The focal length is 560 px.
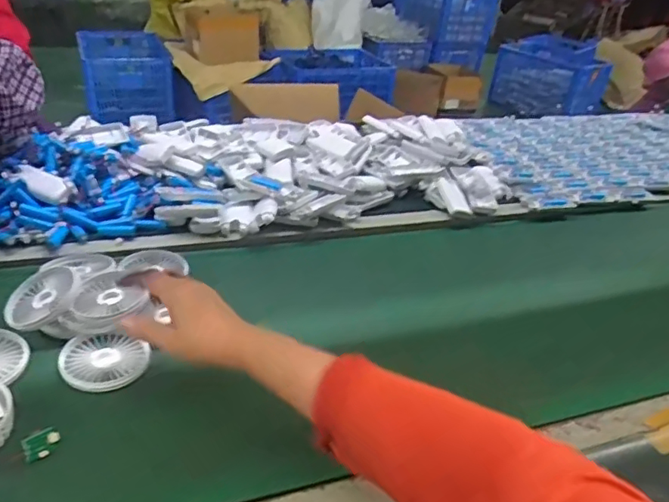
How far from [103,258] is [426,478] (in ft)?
1.62

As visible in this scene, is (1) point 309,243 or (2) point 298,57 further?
(2) point 298,57

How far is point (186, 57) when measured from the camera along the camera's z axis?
2.38m

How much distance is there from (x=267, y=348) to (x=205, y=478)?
0.773 feet

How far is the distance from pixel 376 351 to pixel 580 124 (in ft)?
2.64

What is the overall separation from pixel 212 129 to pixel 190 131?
1.46 inches

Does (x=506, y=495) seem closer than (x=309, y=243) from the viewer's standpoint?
Yes

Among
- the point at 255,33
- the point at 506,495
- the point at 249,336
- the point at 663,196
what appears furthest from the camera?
the point at 255,33

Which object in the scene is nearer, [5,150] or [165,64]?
[5,150]

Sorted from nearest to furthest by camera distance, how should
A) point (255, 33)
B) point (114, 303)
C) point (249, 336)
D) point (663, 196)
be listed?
1. point (249, 336)
2. point (114, 303)
3. point (663, 196)
4. point (255, 33)

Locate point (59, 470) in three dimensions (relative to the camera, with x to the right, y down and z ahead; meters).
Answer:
(-0.277, 0.221, 0.548)

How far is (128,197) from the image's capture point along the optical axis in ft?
2.58

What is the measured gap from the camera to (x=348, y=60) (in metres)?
2.73

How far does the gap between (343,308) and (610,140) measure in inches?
30.75

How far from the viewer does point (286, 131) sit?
97.9 centimetres

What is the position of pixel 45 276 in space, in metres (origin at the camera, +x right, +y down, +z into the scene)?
(-0.329, 0.029, 0.620)

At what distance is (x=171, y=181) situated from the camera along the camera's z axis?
2.727 ft

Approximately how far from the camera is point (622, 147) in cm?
121.8

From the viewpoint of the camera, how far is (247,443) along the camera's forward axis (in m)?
0.61

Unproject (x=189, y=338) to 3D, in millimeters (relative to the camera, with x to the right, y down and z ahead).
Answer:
(-121, 73, 460)

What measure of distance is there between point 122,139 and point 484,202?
604 mm

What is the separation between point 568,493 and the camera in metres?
0.31

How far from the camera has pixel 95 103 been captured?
2369 mm
